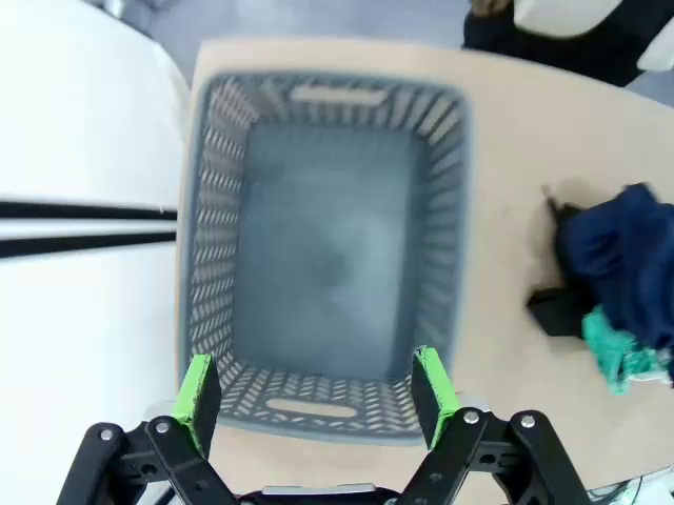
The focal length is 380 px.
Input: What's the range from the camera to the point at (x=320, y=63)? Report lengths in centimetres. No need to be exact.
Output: Around 40cm
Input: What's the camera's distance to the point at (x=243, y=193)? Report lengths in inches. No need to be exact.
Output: Around 16in
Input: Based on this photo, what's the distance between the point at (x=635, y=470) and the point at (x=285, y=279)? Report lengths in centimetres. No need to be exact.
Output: Around 64cm
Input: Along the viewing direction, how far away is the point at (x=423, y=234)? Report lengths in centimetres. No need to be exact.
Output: Around 40cm
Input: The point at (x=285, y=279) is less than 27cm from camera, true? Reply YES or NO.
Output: NO
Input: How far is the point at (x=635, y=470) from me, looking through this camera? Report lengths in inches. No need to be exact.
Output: Around 17in
